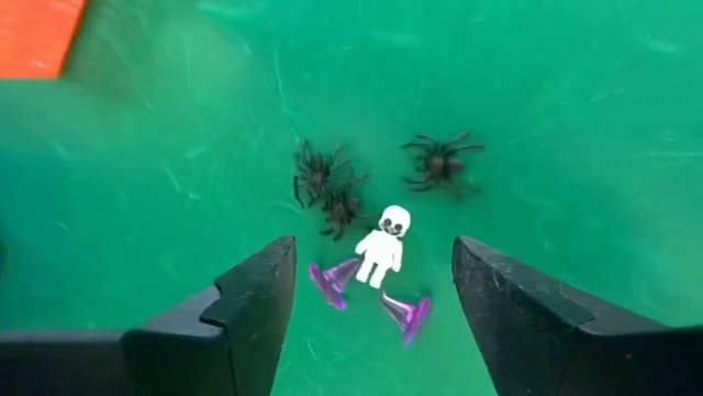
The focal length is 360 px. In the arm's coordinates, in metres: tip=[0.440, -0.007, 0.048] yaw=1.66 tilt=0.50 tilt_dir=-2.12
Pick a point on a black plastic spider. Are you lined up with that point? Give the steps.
Black plastic spider: pixel (315, 166)
Going straight down, the gripper lands at: (417, 232)
Offset right in the image ≈ -0.047 m
Offset up in the image ≈ 0.028 m
Image right, in the arm's axes = (cos(yaw), sin(yaw)) = (cos(1.66), sin(1.66)) = (-0.089, 0.996)
Image up, in the arm's axes = (-sin(yaw), cos(yaw)) = (-0.996, -0.089)
Move = offset right × image right + offset up × image up = -0.047 × (-0.089, 0.996) + 0.028 × (-0.996, -0.089) = (-0.024, -0.049) m
New position = tip + move = (0.440, -0.007) + (-0.024, -0.049) = (0.416, -0.056) m
Distance to move = √((-0.024)² + (-0.049)²) = 0.055 m
Lined up (within 0.02 m)? 0.055 ≥ 0.02, so no
